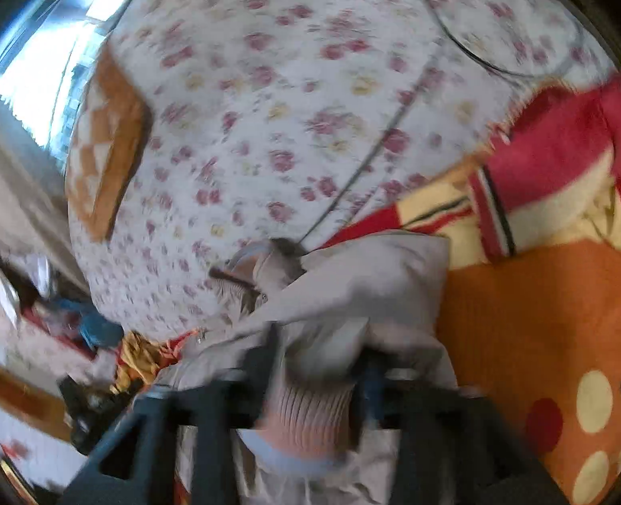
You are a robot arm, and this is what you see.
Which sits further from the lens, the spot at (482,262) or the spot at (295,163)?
The spot at (295,163) lies farther out.
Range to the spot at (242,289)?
It's about 323 mm away.
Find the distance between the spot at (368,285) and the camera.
Looks like 156 mm.
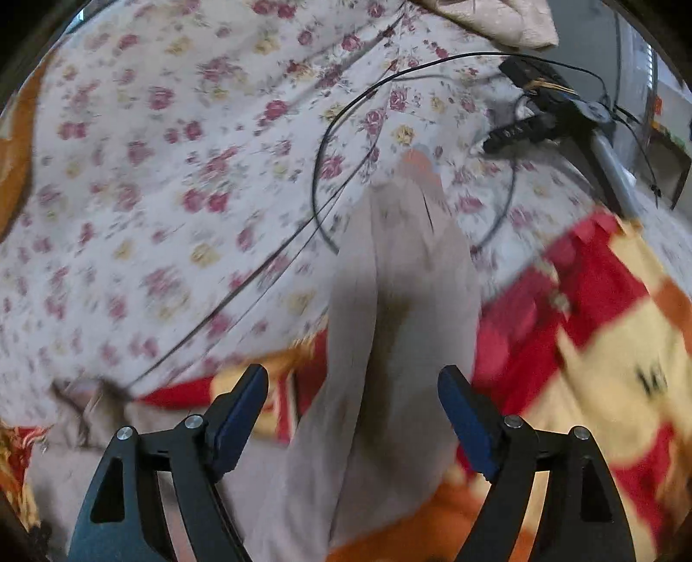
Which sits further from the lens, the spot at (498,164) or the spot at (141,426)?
The spot at (498,164) lies farther out.
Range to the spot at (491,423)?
It's about 69 mm away.
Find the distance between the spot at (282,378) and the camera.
Looks like 217 mm.
